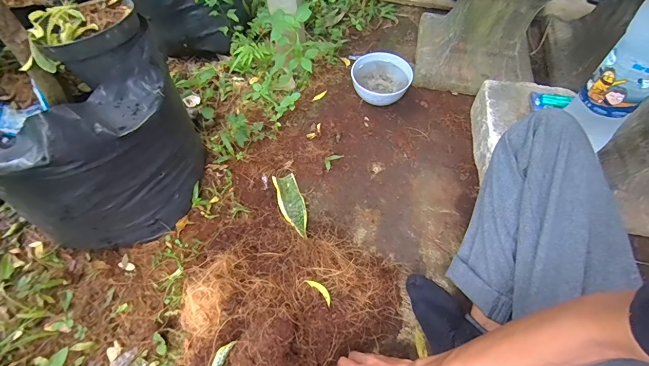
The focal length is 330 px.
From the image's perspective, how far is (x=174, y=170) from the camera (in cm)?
61.3

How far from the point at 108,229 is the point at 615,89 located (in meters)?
0.862

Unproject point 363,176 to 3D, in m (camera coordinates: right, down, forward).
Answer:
(0.087, -0.016, 0.738)

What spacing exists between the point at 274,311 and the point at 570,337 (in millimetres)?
353

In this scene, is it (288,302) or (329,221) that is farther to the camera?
(329,221)

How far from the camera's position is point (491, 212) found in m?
0.488

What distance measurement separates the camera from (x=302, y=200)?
2.276ft

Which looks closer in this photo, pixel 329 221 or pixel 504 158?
pixel 504 158

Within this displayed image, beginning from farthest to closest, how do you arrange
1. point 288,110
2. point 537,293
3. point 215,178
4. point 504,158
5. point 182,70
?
1. point 182,70
2. point 288,110
3. point 215,178
4. point 504,158
5. point 537,293

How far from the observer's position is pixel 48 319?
580mm

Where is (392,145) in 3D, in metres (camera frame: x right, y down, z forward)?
(0.161, -0.090, 0.780)

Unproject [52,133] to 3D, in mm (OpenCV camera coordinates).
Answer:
(-357, -65, 430)

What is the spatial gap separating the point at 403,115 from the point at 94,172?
65.6 centimetres

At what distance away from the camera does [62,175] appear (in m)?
0.464

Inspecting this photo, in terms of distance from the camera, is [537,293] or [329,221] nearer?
[537,293]

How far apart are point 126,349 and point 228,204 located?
1.012 feet

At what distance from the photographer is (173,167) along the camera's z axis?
608 mm

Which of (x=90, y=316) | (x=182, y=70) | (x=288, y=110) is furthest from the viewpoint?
(x=182, y=70)

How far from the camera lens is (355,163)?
0.754 meters

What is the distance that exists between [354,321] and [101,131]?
0.471 m

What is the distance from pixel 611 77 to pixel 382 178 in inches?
16.33

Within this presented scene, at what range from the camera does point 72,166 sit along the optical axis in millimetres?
460

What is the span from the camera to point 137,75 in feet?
1.697
